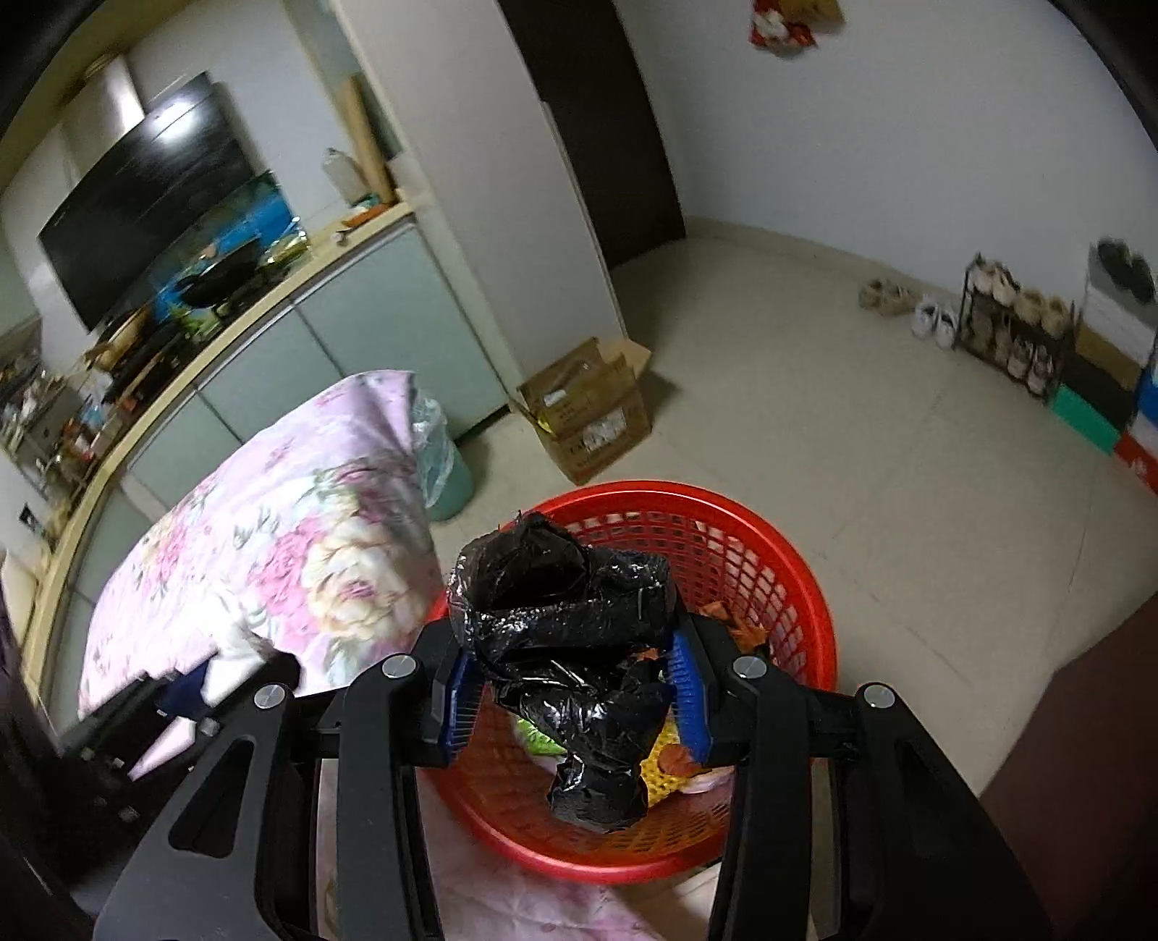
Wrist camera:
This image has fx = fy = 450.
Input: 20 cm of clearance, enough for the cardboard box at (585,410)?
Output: no
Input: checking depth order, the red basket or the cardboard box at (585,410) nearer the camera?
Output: the red basket
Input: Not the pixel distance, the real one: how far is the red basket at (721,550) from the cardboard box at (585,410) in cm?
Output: 84.0 cm
